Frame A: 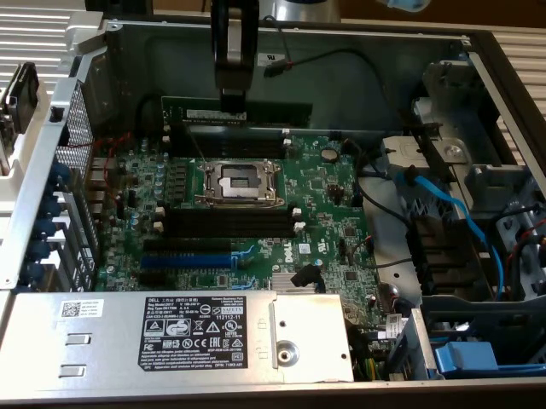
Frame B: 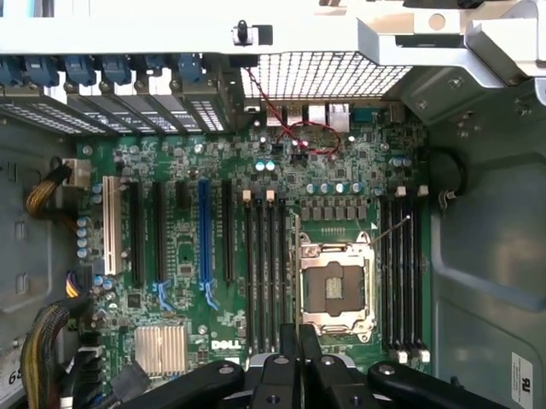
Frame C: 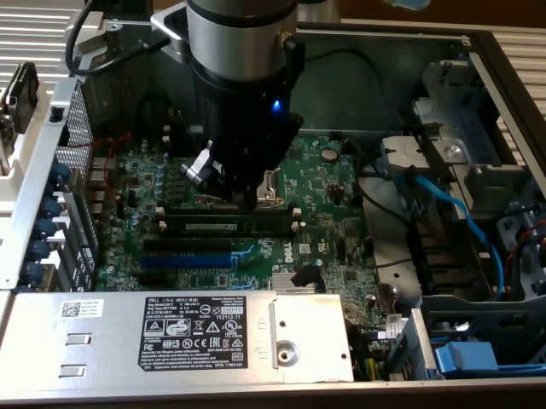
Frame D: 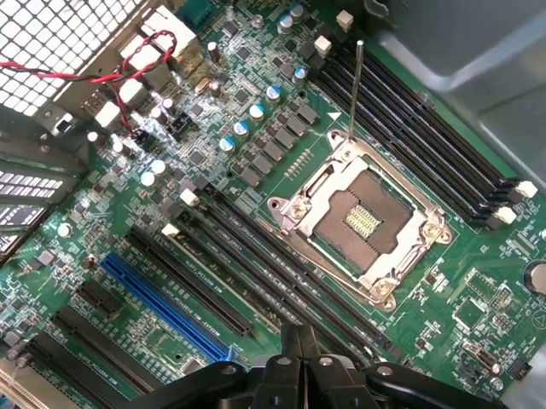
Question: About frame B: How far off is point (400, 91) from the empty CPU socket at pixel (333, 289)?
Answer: about 17.9 cm

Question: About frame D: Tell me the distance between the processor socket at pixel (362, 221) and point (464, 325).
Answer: about 9.5 cm

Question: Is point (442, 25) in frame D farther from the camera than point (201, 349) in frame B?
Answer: no

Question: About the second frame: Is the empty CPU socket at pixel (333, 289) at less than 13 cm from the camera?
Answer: no

